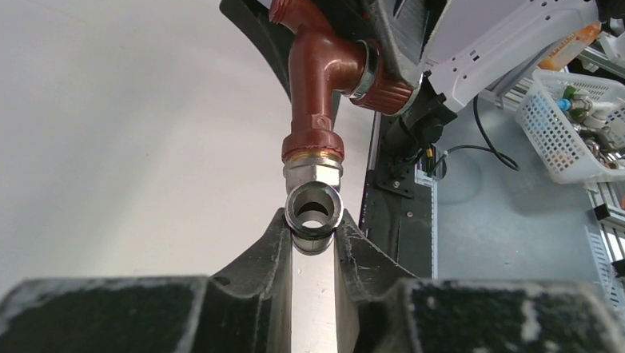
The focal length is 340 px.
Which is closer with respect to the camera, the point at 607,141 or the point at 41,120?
the point at 41,120

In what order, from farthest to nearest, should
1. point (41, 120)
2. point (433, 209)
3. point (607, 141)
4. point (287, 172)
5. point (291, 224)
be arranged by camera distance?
point (607, 141) → point (433, 209) → point (41, 120) → point (287, 172) → point (291, 224)

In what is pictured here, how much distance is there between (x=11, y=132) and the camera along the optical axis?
1.431 feet

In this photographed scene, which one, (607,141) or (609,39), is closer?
(607,141)

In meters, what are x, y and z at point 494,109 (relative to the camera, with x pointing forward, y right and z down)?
(0.787, 0.423, -0.157)

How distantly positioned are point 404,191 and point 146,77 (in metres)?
0.451

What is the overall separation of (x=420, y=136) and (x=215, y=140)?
1.030 ft

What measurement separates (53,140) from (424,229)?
53.9 centimetres

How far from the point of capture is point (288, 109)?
0.597m

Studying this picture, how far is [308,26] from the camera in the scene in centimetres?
16.7

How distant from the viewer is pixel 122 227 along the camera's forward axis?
0.417 metres

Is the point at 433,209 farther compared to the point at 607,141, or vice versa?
the point at 607,141

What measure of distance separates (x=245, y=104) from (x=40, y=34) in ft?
1.062

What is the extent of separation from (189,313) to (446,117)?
1.712 ft

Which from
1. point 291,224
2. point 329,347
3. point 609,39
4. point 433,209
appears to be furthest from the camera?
point 609,39

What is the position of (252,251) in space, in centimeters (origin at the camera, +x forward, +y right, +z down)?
(9.6, -1.7, 2.1)

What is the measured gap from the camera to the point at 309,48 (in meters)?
0.158

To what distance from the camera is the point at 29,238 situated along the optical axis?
0.382 metres

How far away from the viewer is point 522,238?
60.1cm

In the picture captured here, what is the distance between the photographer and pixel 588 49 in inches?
42.77

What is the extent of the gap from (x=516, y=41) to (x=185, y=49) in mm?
511

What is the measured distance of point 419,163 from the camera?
0.618 metres

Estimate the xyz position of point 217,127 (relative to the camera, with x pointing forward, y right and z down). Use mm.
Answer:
(534, -147, -76)
